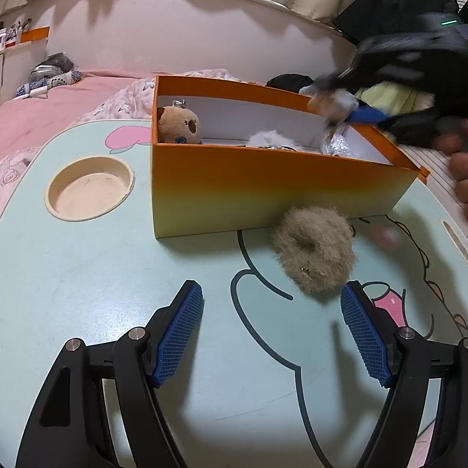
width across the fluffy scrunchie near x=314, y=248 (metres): 0.052
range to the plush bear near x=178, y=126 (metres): 0.157
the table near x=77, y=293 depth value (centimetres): 9.1
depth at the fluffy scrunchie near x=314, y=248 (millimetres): 143
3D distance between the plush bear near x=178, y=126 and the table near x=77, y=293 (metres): 0.130
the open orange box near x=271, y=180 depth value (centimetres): 14.1
